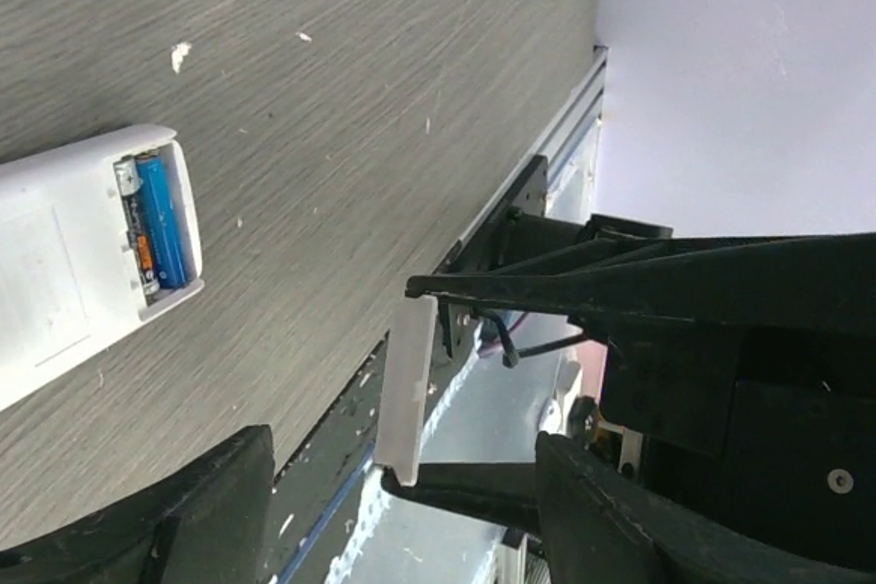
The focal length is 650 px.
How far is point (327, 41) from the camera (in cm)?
26.5
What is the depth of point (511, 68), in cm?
45.1
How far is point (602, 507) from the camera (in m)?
0.094
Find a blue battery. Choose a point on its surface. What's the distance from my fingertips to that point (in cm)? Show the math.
Where the fingertips would meet: at (398, 434), depth: about 14.9 cm
Blue battery: at (157, 202), depth: about 19.2 cm
Ahead = object depth - fingertip depth = 19.2 - 14.9 = 4.3 cm
Right of the fingertips: about -7.2 cm
Down from the fingertips: about -6.3 cm
Straight-line distance = sqrt(ahead^2 + right^2 + down^2) = sqrt(4.3^2 + (-7.2)^2 + (-6.3)^2) = 10.5 cm
